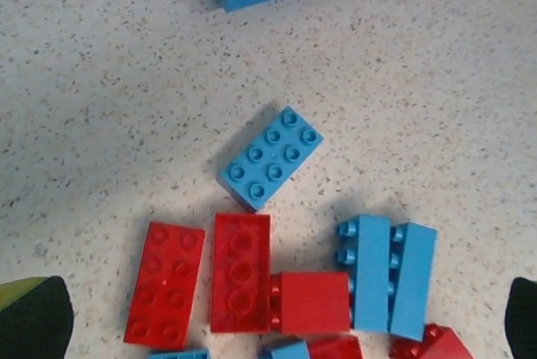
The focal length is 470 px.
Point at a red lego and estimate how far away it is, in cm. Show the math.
Pixel: (167, 279)
Edges: (152, 347), (178, 227)
Size in pixels = sqrt((178 - 152)^2 + (347 - 227)^2) = 123 px
Real size: about 6.3 cm
Depth = focal length * real size / size in pixels = 470 * 6.3 / 123 = 24.1 cm
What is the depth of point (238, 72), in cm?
31.8
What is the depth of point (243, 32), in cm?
32.8
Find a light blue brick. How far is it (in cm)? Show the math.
Pixel: (362, 253)
Edges: (363, 215), (363, 329)
Size in pixels = 329 - 215 = 114 px
Real size: about 6.2 cm
Depth = focal length * real size / size in pixels = 470 * 6.2 / 114 = 25.6 cm
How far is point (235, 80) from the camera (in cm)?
31.5
